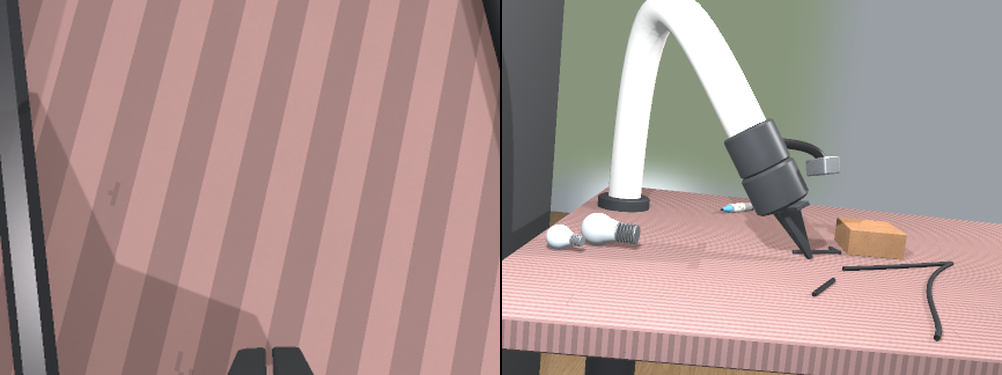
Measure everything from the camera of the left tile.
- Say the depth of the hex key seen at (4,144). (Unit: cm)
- 10.6 cm.
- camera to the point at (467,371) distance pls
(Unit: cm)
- 12.0 cm.
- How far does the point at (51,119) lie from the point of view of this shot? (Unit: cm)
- 11.2 cm.
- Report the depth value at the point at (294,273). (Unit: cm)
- 11.7 cm.
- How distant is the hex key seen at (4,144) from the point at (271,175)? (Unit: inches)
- 1.6 in.
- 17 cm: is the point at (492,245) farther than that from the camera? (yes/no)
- No.
